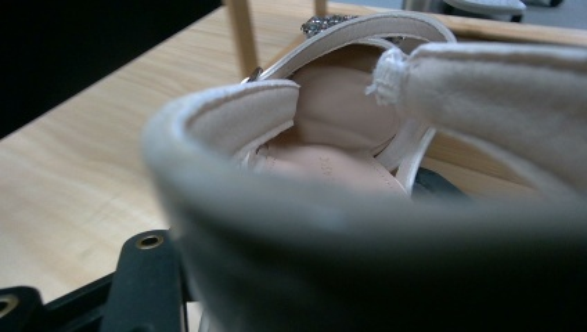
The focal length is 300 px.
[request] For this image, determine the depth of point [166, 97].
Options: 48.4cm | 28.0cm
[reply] 28.0cm
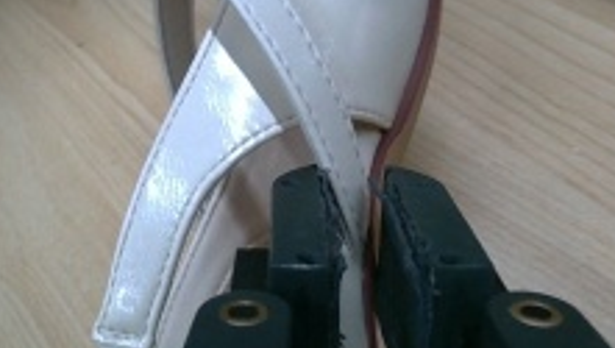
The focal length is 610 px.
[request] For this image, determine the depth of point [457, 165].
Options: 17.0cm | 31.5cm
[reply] 17.0cm
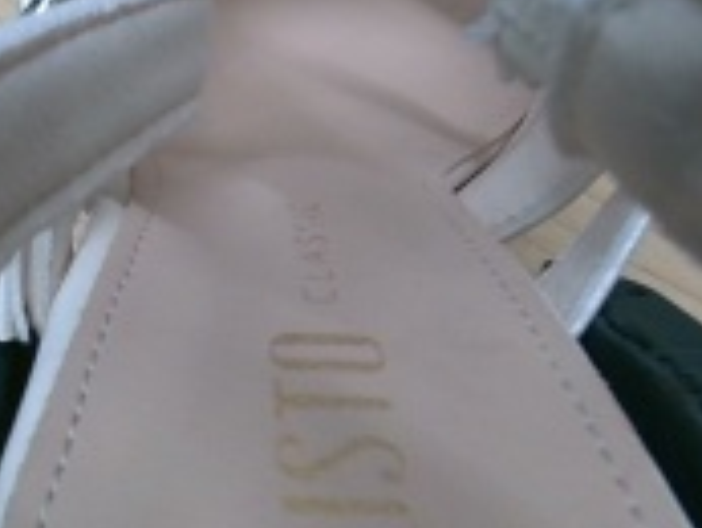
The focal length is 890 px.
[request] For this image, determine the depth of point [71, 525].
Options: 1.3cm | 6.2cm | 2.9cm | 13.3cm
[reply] 6.2cm
